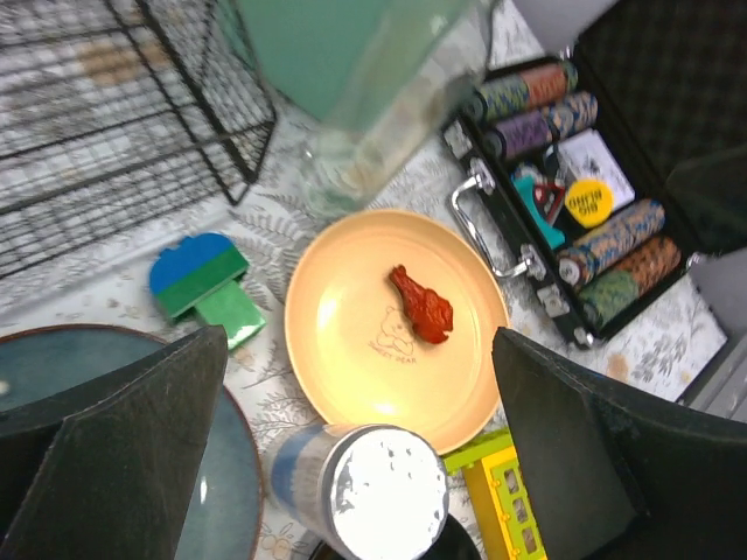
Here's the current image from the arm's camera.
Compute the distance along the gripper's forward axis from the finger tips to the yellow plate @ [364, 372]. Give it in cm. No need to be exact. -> About 9 centimeters.
